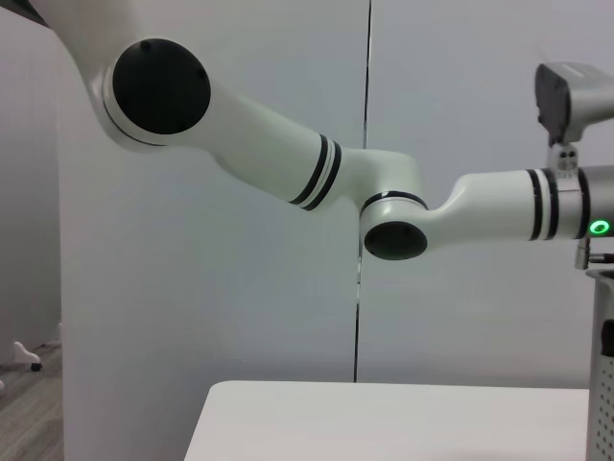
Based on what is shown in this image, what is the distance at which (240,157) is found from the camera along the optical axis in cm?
43.3

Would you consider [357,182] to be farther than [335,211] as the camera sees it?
No

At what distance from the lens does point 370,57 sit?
2.457 feet

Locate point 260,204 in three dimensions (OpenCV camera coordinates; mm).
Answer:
(-72, -38, 793)

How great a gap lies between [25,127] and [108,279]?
112.71 inches

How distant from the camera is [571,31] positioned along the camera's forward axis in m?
0.744

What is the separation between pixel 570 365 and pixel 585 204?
1.610 feet

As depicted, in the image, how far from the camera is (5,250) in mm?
3261

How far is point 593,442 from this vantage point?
0.478m

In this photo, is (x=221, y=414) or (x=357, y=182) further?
(x=221, y=414)

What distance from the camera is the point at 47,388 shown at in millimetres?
3058

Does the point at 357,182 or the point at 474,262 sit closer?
the point at 357,182

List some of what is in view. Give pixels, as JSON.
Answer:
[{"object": "perforated box wall", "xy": [604, 404]}]

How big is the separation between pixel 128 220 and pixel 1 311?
9.637ft

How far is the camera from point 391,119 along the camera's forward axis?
0.764m

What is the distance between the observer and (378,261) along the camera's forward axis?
810 mm

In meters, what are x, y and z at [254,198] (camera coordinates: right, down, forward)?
(-0.080, -0.046, 0.791)

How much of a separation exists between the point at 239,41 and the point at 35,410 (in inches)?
102.31
